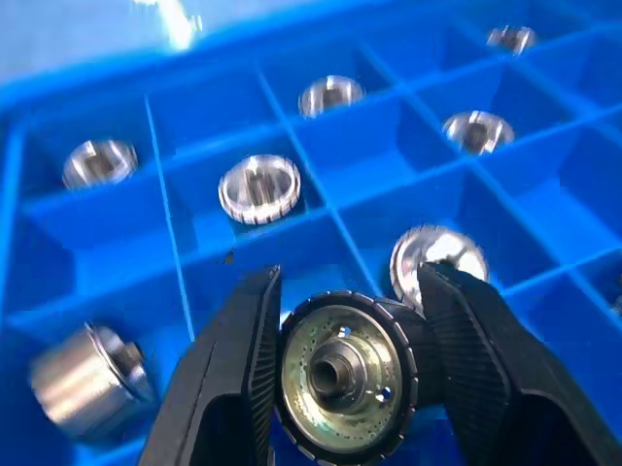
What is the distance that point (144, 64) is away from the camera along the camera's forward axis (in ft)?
0.549

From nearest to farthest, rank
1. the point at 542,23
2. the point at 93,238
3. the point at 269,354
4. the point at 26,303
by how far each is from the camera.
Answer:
the point at 269,354
the point at 26,303
the point at 93,238
the point at 542,23

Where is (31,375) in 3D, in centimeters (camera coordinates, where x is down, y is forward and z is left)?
(4.3, 11.3, 8.1)

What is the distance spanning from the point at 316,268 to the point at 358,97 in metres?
0.092

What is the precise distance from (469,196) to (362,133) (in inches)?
2.22

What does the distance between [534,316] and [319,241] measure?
0.081 m

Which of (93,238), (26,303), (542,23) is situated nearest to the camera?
(26,303)

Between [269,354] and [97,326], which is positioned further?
[97,326]

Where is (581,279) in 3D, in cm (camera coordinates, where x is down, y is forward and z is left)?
(1.5, 11.6, -8.5)

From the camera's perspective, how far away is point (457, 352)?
7.5 centimetres

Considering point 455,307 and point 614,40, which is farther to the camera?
point 614,40

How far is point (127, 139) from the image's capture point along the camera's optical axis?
18.4 centimetres

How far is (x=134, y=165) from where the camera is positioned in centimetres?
17.4

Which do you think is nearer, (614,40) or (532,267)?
(532,267)

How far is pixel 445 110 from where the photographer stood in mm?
185

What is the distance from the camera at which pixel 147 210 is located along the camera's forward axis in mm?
163

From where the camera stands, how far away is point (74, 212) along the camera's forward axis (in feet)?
0.493

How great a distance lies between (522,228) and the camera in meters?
0.133

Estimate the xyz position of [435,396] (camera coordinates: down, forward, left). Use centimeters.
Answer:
(3.5, 8.0, -2.8)

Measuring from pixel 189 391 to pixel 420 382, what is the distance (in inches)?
1.76

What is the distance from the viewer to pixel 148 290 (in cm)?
13.0

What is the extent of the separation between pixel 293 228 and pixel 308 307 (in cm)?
5.1

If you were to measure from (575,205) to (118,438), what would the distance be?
20.4cm
